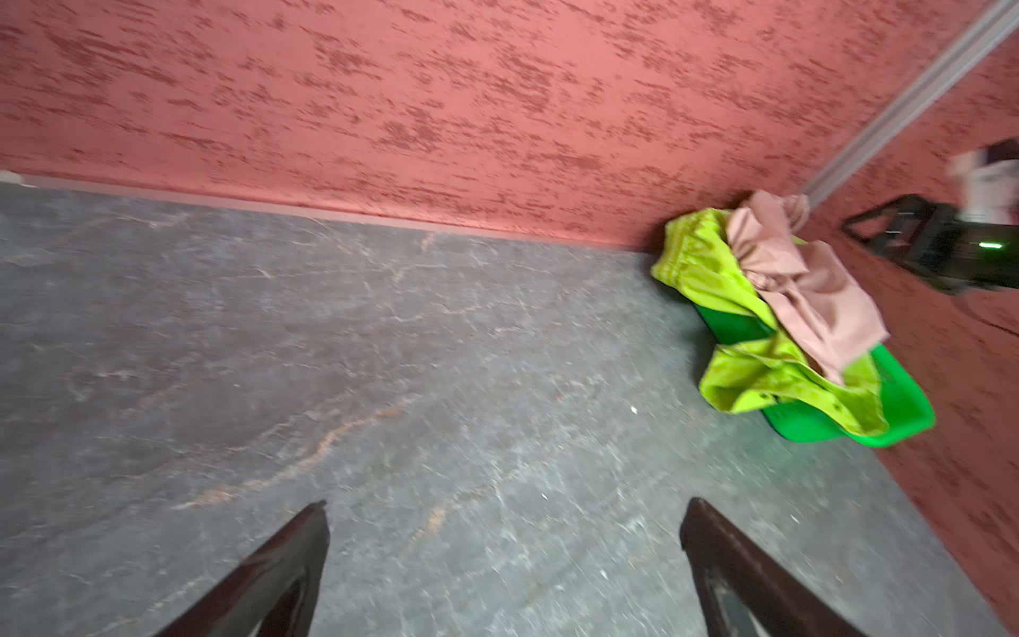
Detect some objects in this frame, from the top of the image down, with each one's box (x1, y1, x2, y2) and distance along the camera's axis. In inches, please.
1. pink cloth: [726, 191, 888, 384]; 20.6 in
2. yellow-green cloth: [651, 209, 888, 436]; 22.0 in
3. green plastic tray: [696, 306, 935, 447]; 20.6 in

